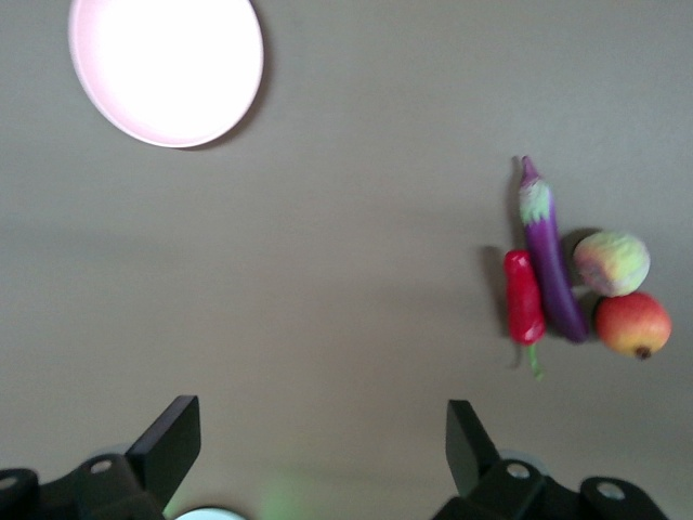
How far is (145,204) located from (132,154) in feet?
0.19

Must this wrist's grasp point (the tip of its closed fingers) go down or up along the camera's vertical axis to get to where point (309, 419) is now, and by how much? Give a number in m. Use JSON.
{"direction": "down", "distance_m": 0.155}

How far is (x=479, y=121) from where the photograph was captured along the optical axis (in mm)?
486

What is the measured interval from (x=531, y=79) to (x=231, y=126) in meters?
0.34

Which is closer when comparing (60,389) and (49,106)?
(49,106)

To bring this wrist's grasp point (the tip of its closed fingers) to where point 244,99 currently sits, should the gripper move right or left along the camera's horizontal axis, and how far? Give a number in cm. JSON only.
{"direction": "left", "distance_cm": 10.6}

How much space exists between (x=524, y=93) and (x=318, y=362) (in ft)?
1.36

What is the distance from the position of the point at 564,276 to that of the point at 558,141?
16.1 cm

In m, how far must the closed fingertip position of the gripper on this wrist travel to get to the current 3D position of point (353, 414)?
0.45

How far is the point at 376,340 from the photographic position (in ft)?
1.82

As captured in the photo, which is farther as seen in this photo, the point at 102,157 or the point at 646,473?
the point at 646,473

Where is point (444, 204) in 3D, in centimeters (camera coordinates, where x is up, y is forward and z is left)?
(7.4, 51.1, -11.5)

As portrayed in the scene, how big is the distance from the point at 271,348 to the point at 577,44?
514mm

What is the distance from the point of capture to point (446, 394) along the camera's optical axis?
57.9 cm

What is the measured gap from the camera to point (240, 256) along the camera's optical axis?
20.59 inches

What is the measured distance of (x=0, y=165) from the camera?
48.9cm

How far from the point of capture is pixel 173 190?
1.640 feet

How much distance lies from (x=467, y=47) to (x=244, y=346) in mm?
451

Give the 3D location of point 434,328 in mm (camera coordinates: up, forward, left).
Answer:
(-84, 553, -112)

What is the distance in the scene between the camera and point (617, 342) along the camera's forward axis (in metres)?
0.51

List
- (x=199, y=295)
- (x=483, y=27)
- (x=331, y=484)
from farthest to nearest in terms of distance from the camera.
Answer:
(x=331, y=484) → (x=199, y=295) → (x=483, y=27)

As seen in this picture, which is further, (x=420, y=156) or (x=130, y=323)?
(x=130, y=323)

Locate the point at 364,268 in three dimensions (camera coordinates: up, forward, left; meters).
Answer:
(-0.004, 0.530, -0.018)

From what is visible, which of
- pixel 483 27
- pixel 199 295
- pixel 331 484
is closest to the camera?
pixel 483 27

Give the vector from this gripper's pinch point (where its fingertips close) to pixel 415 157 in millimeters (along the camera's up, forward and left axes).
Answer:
(189, 331, -88)

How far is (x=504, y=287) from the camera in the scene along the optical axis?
21.33 inches

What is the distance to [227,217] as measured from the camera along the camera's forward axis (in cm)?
51.0
